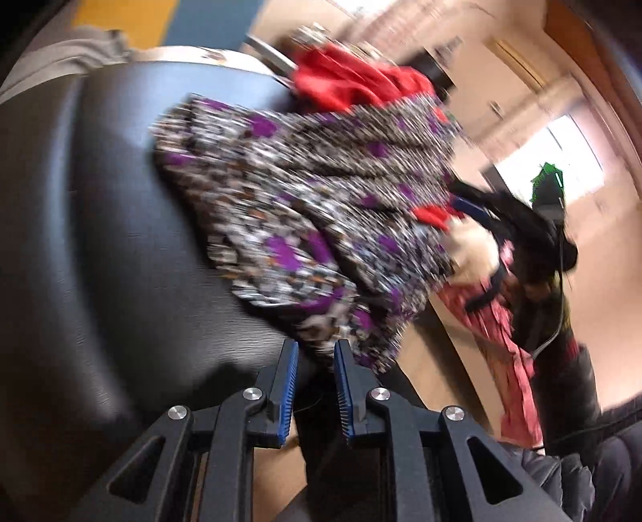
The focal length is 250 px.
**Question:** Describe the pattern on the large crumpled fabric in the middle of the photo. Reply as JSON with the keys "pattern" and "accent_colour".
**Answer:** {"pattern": "speckled black and white with scattered patches", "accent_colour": "purple"}

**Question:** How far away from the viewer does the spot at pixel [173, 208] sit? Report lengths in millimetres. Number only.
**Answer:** 178

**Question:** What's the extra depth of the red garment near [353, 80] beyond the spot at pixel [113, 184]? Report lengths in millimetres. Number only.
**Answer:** 204

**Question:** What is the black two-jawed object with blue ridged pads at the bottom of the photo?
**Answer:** A robot-style gripper

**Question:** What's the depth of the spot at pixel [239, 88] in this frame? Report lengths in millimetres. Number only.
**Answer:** 329

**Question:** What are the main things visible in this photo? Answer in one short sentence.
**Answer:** A gripper, a patterned garment and a red cloth on a dark leather-like seat, and a person holding a device with a cable, near a bright window.

